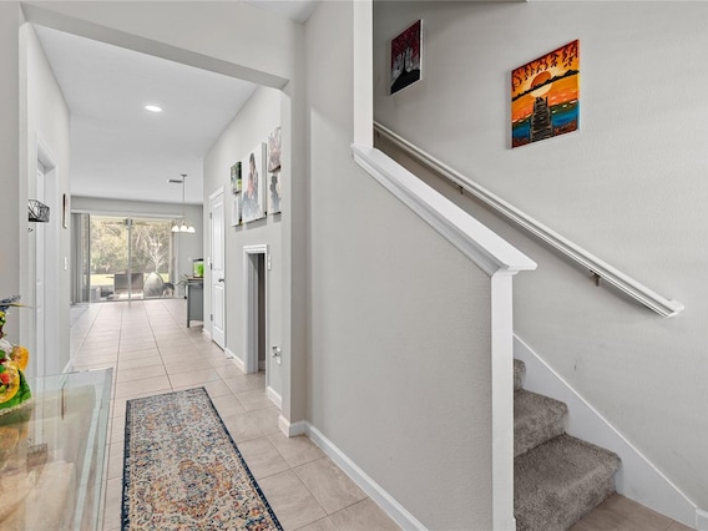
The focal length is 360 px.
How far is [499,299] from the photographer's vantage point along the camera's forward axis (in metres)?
1.23

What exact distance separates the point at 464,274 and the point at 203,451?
6.85 feet

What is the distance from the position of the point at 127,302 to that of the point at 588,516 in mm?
11377

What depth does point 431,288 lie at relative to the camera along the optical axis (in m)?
1.50

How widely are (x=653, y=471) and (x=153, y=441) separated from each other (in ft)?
9.73

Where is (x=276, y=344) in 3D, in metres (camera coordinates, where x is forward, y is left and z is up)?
(3.07, 0.66, -0.68)

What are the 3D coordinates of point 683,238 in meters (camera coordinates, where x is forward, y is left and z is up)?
(1.72, -1.60, 0.13)

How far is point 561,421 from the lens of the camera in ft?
6.97

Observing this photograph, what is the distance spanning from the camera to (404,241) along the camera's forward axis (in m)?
1.65

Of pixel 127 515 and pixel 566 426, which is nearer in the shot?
pixel 127 515

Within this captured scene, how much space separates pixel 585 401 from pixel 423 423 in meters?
1.16

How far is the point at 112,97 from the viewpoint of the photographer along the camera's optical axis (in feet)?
12.7

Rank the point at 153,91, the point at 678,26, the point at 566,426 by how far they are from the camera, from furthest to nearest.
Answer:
the point at 153,91 > the point at 566,426 > the point at 678,26

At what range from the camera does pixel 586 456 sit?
1899 mm

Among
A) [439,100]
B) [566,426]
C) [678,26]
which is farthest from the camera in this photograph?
[439,100]

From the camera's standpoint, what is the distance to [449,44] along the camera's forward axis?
284 centimetres

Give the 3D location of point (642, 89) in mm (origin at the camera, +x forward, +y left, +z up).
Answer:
(1833, -1485, 907)

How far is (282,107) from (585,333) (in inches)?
98.8

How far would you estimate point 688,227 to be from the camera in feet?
5.59

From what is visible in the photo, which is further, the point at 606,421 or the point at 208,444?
the point at 208,444

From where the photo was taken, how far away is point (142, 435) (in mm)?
2554

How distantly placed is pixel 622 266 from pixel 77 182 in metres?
9.88

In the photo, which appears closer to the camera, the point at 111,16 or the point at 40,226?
the point at 111,16
